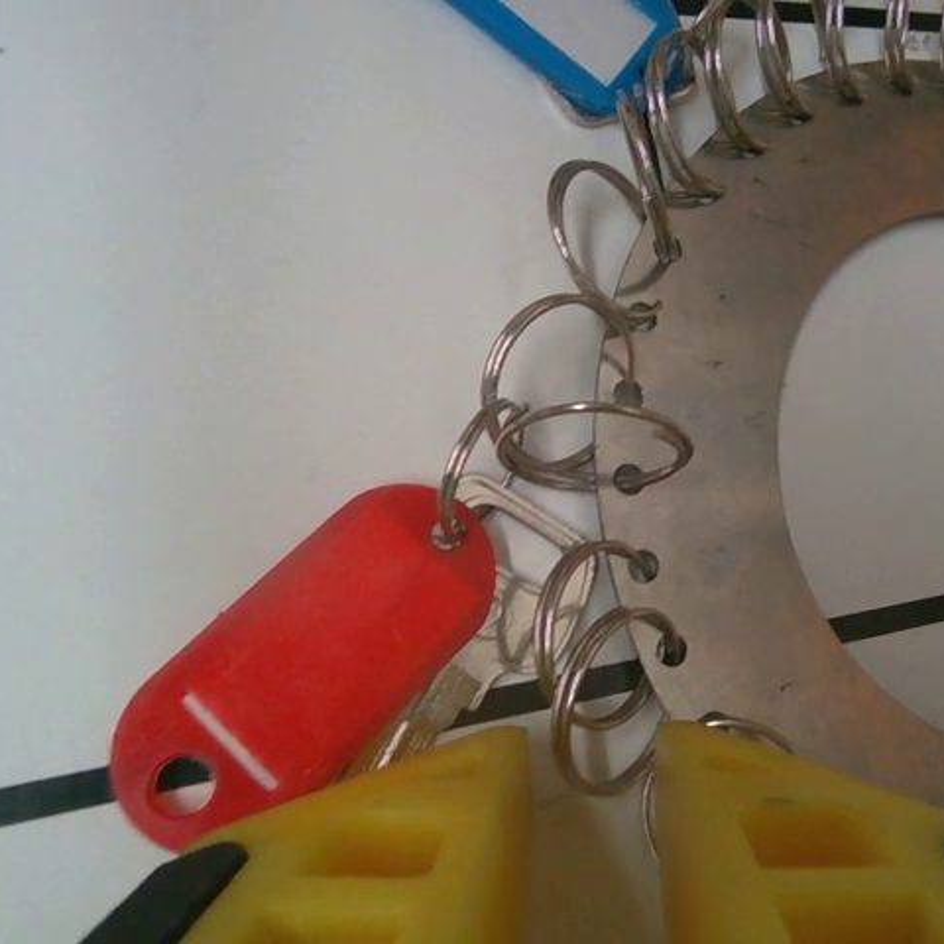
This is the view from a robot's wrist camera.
Question: Sweeping your gaze from the left side of the picture, which of the red key at (278, 693) or the blue key at (589, 48) would you notice later?
(a) the blue key
(b) the red key
Answer: (a)

Question: Which side of the red key at (278, 693), right or left as the camera sees it, would you poke so that it slides farther from the blue key at (589, 48)?
(a) right
(b) left
Answer: (a)

